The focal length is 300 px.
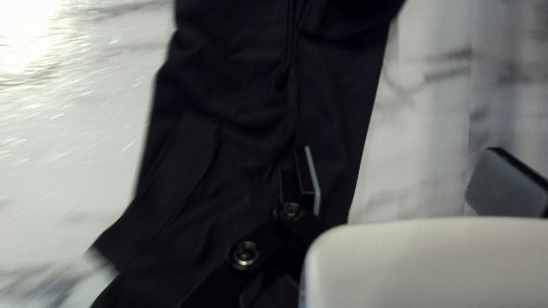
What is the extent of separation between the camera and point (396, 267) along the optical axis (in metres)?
0.066

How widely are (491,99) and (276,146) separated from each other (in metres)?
0.305

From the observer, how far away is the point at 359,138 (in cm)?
33.8

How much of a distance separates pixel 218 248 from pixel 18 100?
216 mm

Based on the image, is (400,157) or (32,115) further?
(400,157)

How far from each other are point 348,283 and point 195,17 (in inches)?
10.73

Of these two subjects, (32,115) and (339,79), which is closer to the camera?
(32,115)

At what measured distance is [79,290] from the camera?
27.2 cm

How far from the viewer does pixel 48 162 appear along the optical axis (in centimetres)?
26.4

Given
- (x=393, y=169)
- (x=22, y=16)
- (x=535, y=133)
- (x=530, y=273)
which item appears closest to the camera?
(x=530, y=273)

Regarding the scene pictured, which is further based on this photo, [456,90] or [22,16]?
[456,90]

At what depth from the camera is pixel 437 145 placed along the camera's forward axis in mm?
372

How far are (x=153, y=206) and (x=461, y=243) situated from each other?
258mm

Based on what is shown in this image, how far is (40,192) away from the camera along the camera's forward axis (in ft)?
0.861

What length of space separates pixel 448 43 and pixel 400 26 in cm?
7.0

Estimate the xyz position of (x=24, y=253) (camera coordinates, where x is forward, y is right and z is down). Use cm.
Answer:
(26.0, -21.0, 8.6)

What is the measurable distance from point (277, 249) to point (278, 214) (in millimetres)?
12

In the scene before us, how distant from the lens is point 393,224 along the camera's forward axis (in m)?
0.078

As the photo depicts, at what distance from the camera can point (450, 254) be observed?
0.224ft

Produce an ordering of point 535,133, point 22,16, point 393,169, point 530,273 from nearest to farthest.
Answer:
1. point 530,273
2. point 22,16
3. point 393,169
4. point 535,133

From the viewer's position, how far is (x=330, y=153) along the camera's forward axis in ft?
1.039

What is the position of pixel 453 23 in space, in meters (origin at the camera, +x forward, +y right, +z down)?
(0.370, 0.229, -0.162)

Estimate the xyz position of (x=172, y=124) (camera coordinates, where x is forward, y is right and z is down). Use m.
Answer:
(0.281, -0.088, -0.028)
